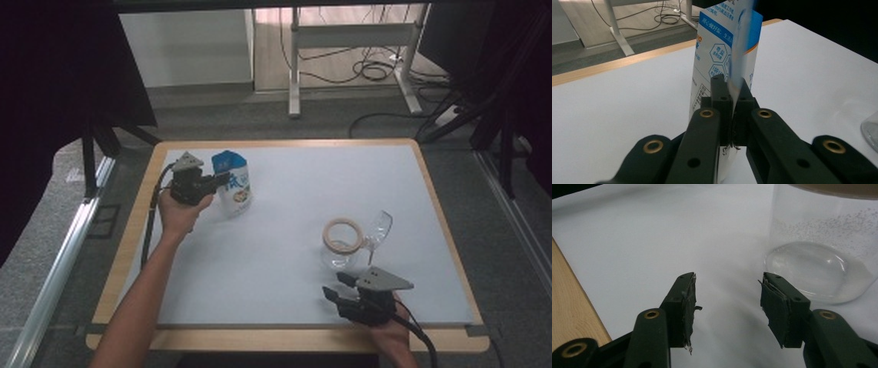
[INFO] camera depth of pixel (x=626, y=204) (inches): 11
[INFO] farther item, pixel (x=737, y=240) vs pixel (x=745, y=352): pixel (x=737, y=240)
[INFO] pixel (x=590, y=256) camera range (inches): 8
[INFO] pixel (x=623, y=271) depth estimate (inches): 7
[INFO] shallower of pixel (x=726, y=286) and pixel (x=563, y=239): pixel (x=726, y=286)
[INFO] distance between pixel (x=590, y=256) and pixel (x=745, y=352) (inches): 8
